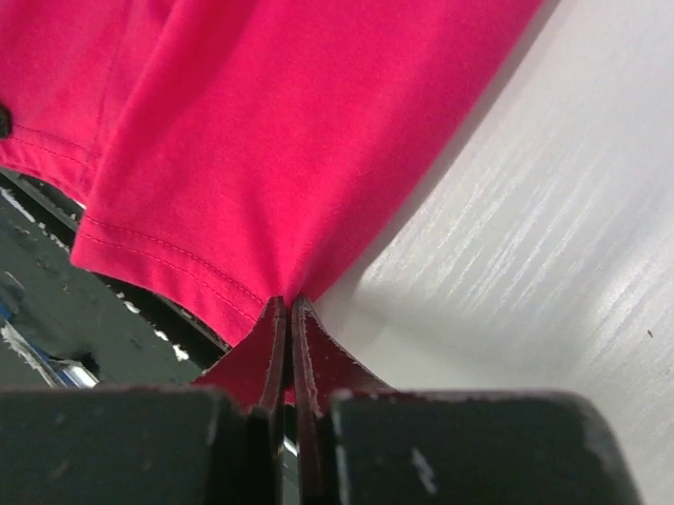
Give me the direct distance from the spot at (57, 129) to the cloth at (252, 136).
A: 5.5 centimetres
B: 3.0 centimetres
C: 1.6 centimetres
D: 10.2 centimetres
Answer:
D
How far away from the viewer does the cloth at (252, 136) sit?
A: 7.6 centimetres
B: 15.5 centimetres
Answer:
B
What depth does the camera see the spot at (314, 31) at?
A: 14.2 centimetres
B: 31.2 centimetres
C: 6.5 centimetres
Answer:
A
camera to the spot at (434, 185) distance pls
A: 29.4 centimetres
B: 6.7 centimetres
C: 14.1 centimetres
D: 61.5 centimetres
Answer:
C
